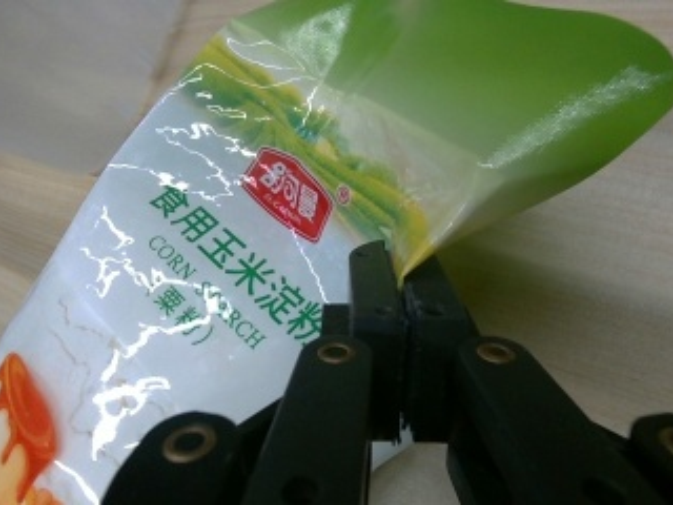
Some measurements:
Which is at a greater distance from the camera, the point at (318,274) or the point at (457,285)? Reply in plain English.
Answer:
I'd go with the point at (457,285).
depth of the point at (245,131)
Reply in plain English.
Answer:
It's about 13.5cm away.
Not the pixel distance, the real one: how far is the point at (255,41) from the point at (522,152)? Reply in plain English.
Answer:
9.4cm or so.
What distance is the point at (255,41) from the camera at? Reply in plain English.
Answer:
Estimated at 13.8cm.
